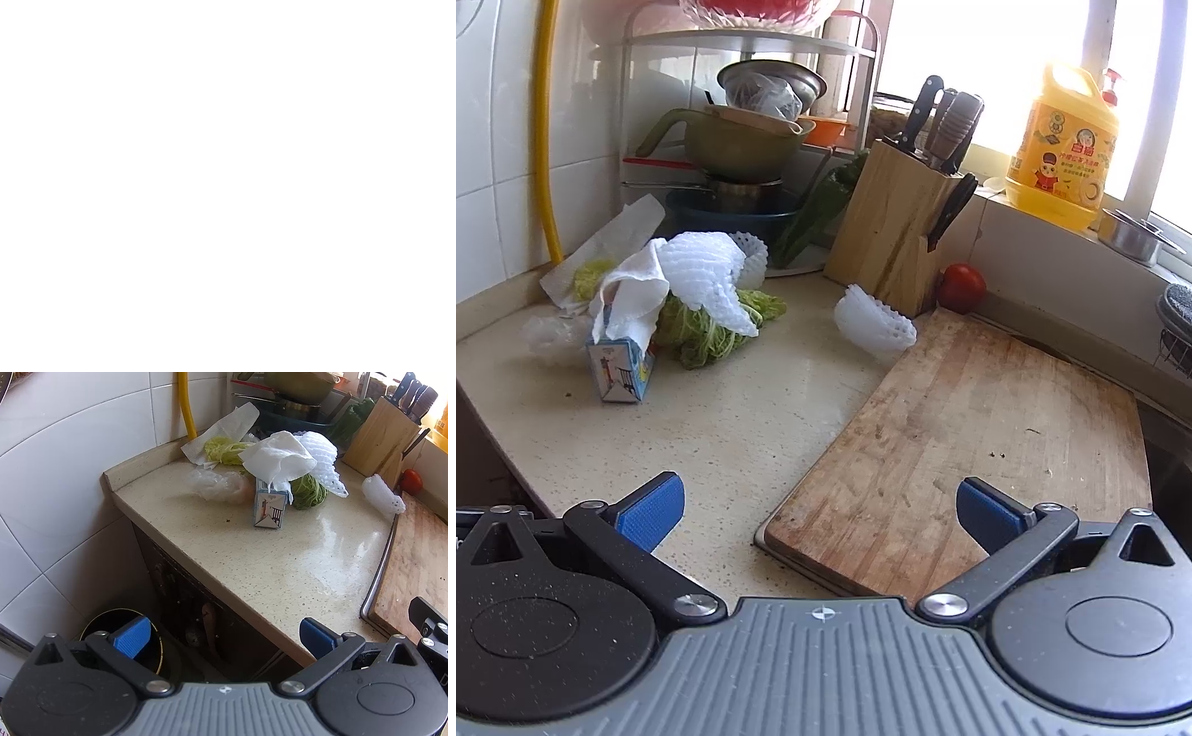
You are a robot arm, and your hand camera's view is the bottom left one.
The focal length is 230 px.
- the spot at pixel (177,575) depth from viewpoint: 0.412 meters.
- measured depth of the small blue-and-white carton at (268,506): 0.313 meters.
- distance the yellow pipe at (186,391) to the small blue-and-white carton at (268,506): 0.295 meters.
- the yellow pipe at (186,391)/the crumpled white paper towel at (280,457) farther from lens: The yellow pipe.
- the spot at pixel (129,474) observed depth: 0.400 meters.
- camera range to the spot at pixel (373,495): 0.381 meters.
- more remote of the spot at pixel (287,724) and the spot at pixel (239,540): The spot at pixel (239,540).
